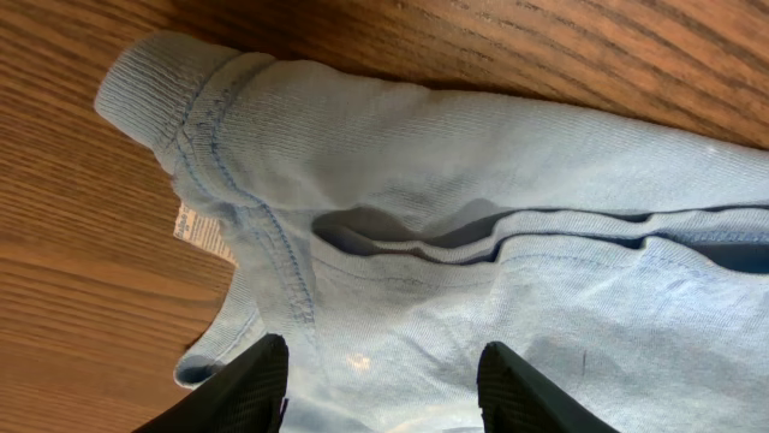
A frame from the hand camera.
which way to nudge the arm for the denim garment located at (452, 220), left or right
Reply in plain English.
Compared with the jaws, the denim garment located at (452, 220) is off to the right.
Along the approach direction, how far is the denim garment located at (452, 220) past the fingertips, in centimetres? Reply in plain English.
Ignoring sideways offset, the denim garment located at (452, 220) is ahead of the fingertips along the tool axis by 4.4cm.
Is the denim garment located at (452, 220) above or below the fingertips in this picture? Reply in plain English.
The denim garment located at (452, 220) appears above the fingertips in the picture.
